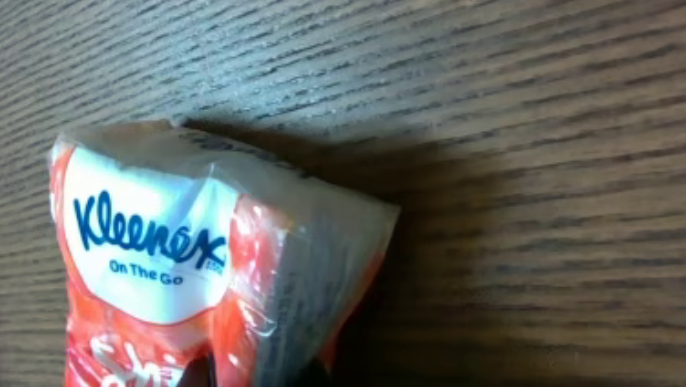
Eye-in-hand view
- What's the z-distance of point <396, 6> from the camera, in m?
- 0.087 metres
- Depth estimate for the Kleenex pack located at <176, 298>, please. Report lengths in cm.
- 8.6 centimetres
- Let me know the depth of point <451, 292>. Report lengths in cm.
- 9.2 centimetres
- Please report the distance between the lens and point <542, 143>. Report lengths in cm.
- 8.2 centimetres
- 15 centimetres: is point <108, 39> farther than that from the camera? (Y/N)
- N
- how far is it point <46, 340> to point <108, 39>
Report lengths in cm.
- 8.2 centimetres
